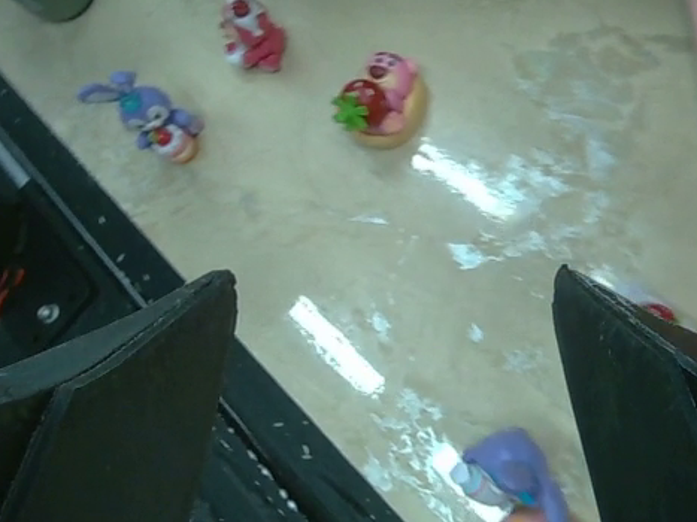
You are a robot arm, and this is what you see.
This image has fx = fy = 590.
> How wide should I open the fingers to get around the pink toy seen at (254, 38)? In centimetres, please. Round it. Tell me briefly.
Approximately 5 centimeters.
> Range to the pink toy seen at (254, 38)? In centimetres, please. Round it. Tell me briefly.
About 41 centimeters from the camera.
